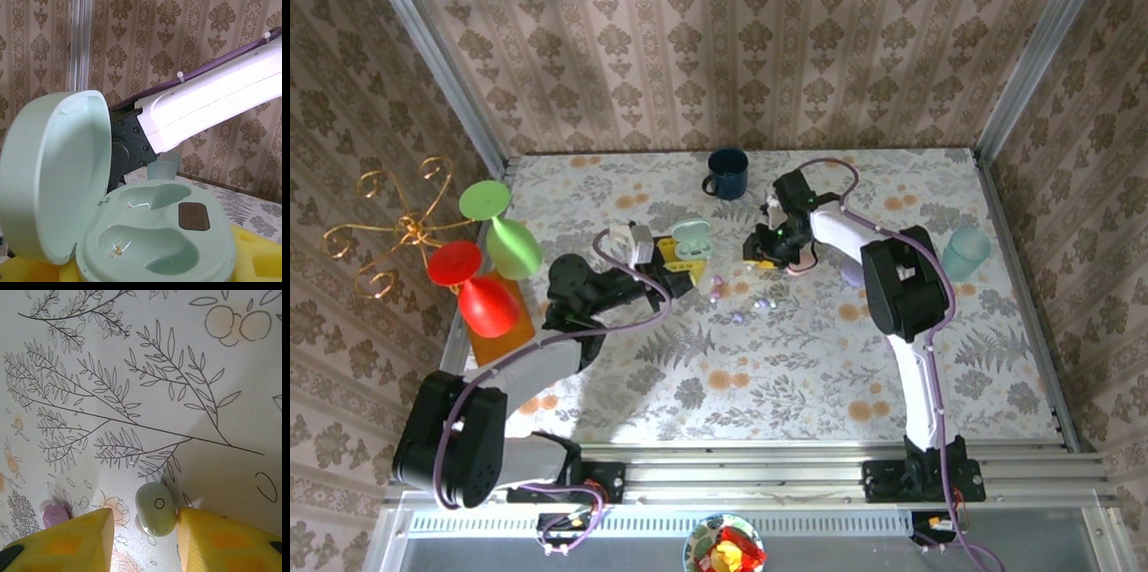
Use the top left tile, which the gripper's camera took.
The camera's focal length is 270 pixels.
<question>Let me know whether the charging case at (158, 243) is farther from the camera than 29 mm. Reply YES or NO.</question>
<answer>YES.</answer>
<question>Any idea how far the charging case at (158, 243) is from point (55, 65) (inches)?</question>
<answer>31.0 in or so.</answer>
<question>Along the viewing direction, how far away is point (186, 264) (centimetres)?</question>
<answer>About 6.2 cm.</answer>
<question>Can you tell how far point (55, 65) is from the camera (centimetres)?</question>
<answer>Depth: 77.7 cm.</answer>
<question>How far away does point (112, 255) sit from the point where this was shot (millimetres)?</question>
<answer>I'd estimate 65 mm.</answer>
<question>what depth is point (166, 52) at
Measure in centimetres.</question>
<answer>Close to 75.1 cm.</answer>
